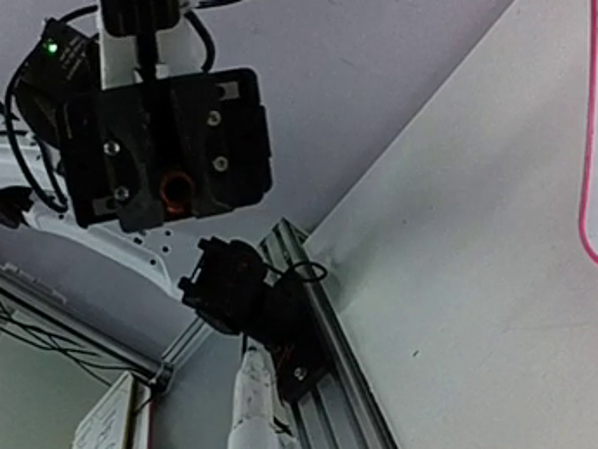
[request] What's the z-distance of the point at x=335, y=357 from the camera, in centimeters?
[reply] Looks like 60.9cm.
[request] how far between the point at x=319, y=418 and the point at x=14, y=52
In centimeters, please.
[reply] Close to 56.0cm.
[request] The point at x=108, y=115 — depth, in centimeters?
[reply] I'd estimate 24.3cm.
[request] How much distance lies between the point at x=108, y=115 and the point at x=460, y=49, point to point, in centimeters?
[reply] Just about 64.9cm.
